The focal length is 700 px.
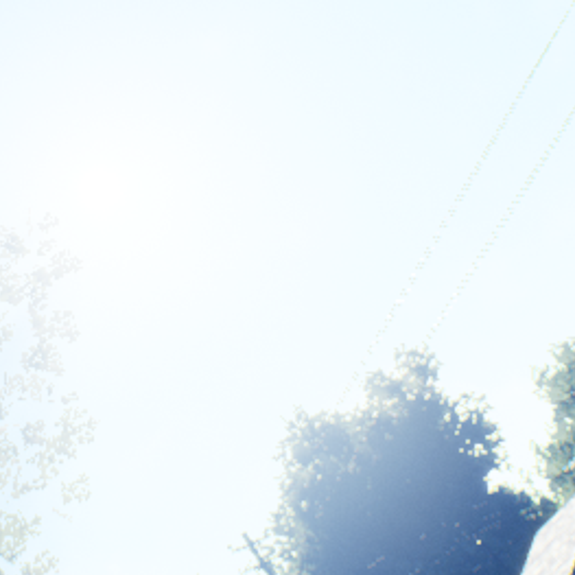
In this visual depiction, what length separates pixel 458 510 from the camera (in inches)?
2617

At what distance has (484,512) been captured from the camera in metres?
67.4

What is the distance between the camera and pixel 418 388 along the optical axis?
259 feet

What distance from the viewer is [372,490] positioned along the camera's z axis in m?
80.2

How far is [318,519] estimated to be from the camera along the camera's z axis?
74986 mm

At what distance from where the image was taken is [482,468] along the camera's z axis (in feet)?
247

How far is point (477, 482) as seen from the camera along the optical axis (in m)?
73.2

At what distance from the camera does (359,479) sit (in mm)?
77135

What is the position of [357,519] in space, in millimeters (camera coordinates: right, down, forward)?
(5390, 22084, 73397)

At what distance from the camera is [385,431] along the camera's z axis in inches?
3213
